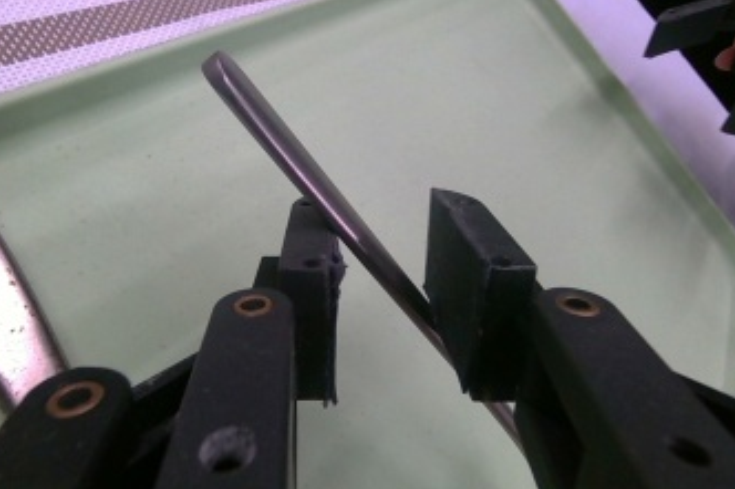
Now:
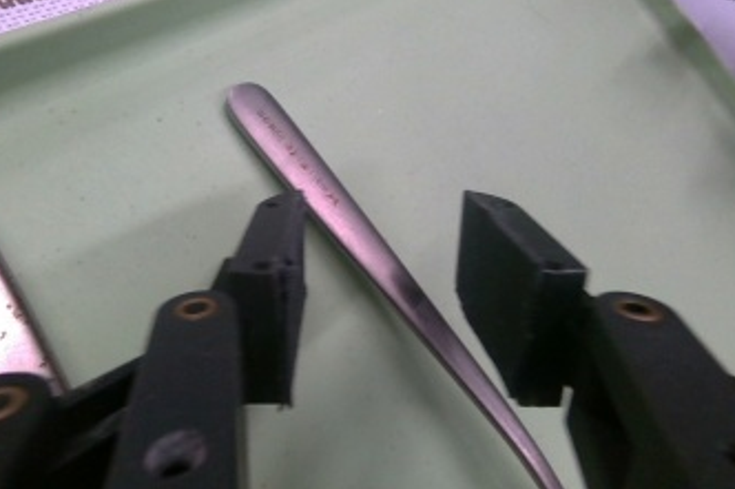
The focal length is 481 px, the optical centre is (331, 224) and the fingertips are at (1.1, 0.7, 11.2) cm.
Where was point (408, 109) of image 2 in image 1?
[362, 148]
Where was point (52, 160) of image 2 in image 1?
[59, 189]
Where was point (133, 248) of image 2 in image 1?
[126, 263]
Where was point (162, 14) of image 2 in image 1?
[155, 68]
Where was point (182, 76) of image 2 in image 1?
[168, 119]
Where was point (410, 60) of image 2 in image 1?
[365, 107]
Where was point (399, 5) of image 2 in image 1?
[356, 59]
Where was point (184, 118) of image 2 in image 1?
[170, 155]
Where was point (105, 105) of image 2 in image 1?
[103, 143]
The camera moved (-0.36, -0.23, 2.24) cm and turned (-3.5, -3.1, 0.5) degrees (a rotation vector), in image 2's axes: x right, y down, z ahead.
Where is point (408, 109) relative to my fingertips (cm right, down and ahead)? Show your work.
Same point in image 1: (362, 148)
Lens distortion: small
Corrected for the turn = (362, 148) rotated by (3.5, 3.1, -0.5) degrees = (388, 117)
Shift in x = 388 − 408 = -20 px
Pixels from centre = 388 − 331 = 57 px
Depth = (focal length × move right − pixels from centre × move ahead) ÷ shift = (481 × (-0.36) − 57 × 2.24) ÷ (-20) = (-173.16 − 127.68) ÷ (-20) = -300.84 ÷ (-20) = 15.0 cm
Right of the camera = (x − centre x) × depth ÷ focal length = (408 − 331) × 15.0 ÷ 481 = 2.4 cm
Down from the camera = (y − centre y) × depth ÷ focal length = (109 − 224) × 15.0 ÷ 481 = -3.6 cm
From the fingertips = (right, down, depth) − fingertips = (2.4, -3.6, 15.0) − (1.1, 0.7, 11.2) = (1.3, -4.3, 3.8) cm
Between the fingers? no
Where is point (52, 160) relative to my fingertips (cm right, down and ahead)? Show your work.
Same point in image 1: (59, 189)
Lens distortion: small
Corrected for the turn = (59, 189) rotated by (3.5, 3.1, -0.5) degrees = (90, 163)
Shift in x = 90 − 52 = 38 px
Pixels from centre = 90 − 331 = -241 px
Depth = (focal length × move right − pixels from centre × move ahead) ÷ shift = (481 × (-0.36) − (-241) × 2.24) ÷ 38 = (-173.16 − (-539.84)) ÷ 38 = 366.68 ÷ 38 = 9.6 cm
Right of the camera = (x − centre x) × depth ÷ focal length = (52 − 331) × 9.6 ÷ 481 = -5.6 cm
Down from the camera = (y − centre y) × depth ÷ focal length = (160 − 224) × 9.6 ÷ 481 = -1.3 cm
From the fingertips = (right, down, depth) − fingertips = (-5.6, -1.3, 9.6) − (1.1, 0.7, 11.2) = (-6.7, -2.0, -1.6) cm
Between the fingers? no
